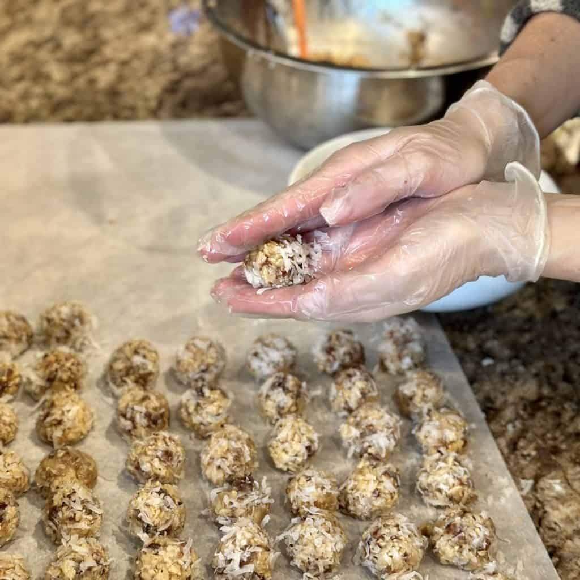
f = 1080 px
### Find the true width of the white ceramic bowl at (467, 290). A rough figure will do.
Approximately 160 millimetres.

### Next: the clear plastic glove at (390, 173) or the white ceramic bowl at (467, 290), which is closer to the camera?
Closer: the clear plastic glove

